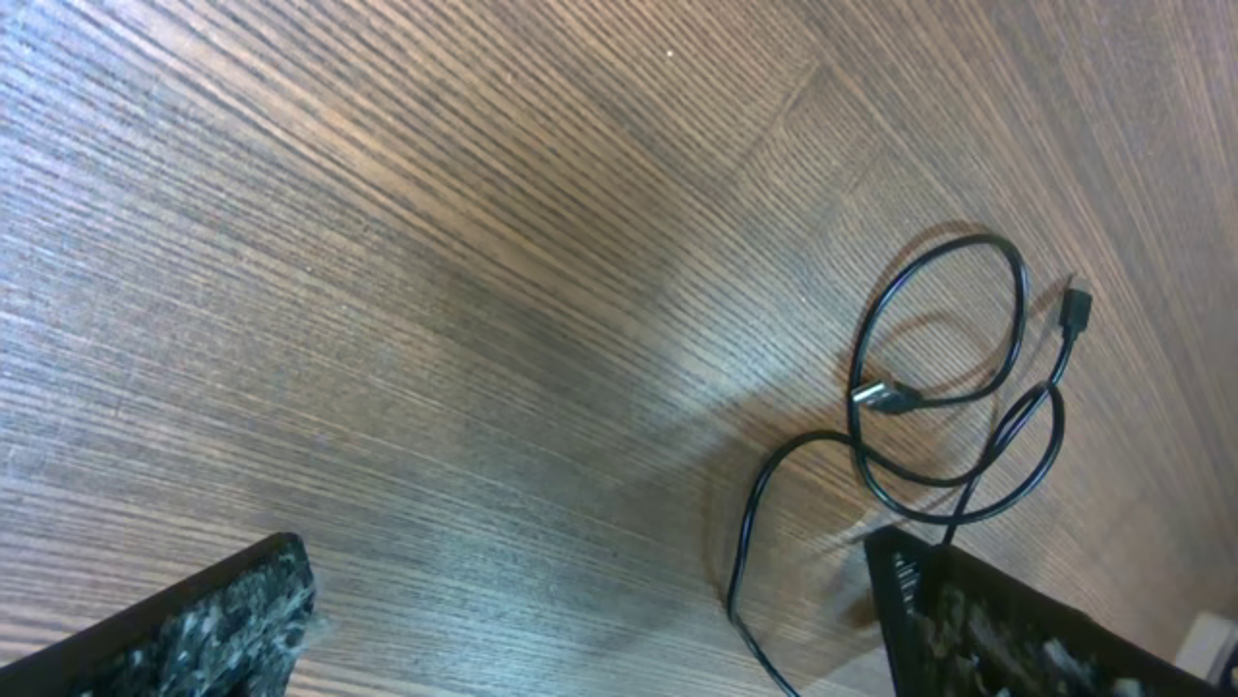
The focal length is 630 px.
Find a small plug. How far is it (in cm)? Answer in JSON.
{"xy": [1076, 299], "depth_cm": 26.5}
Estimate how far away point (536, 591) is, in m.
0.203
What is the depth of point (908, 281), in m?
0.221
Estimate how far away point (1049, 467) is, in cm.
31.1
